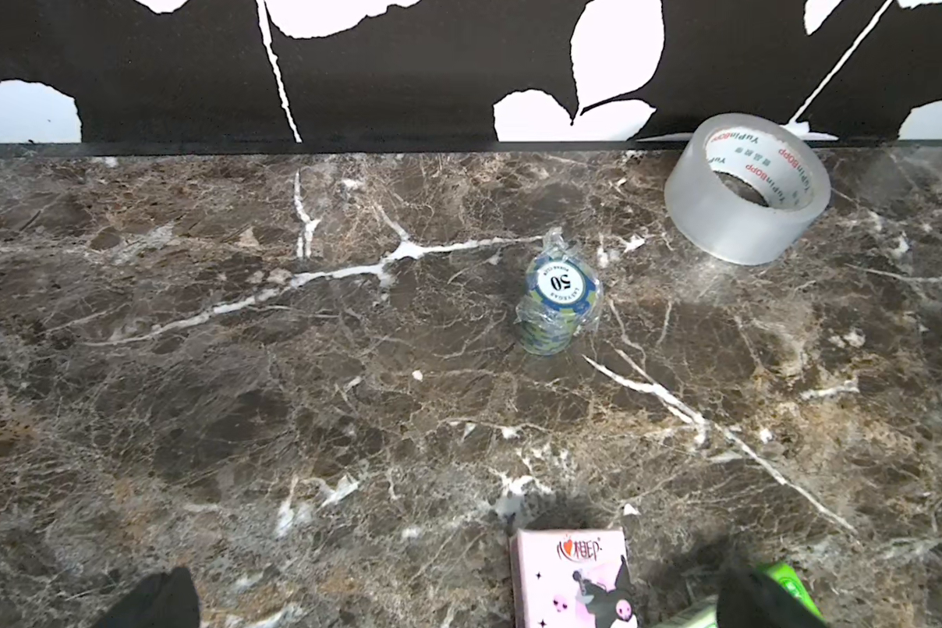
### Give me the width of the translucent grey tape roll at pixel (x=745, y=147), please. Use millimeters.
Probably around 94 millimeters.

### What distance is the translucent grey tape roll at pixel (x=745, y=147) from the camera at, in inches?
15.9 inches or so.

